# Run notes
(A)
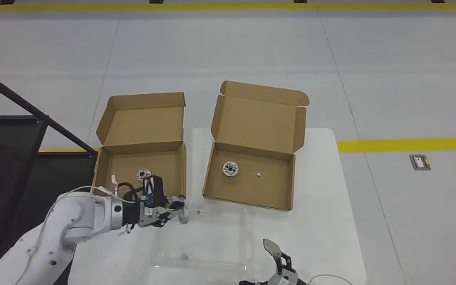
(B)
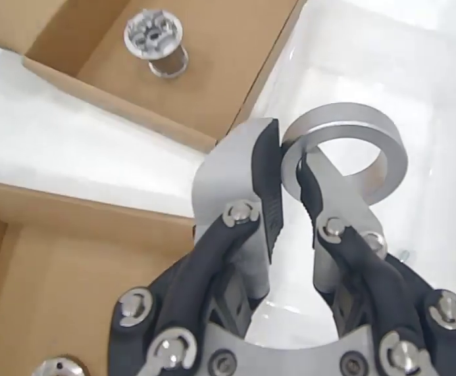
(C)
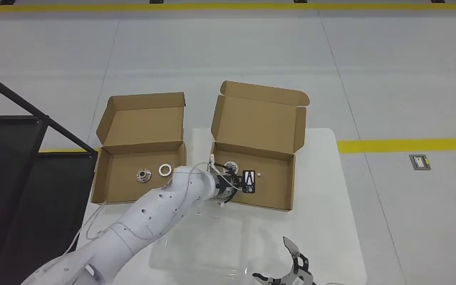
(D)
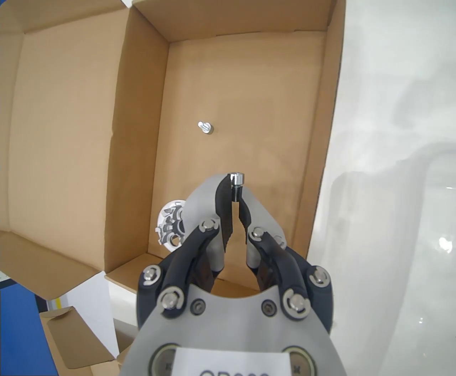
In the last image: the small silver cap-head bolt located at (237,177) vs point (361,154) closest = small silver cap-head bolt located at (237,177)
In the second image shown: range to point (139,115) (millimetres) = 302
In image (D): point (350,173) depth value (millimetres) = 170
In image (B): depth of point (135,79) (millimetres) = 372
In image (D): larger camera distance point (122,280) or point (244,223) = point (122,280)
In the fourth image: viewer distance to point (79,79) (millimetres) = 175
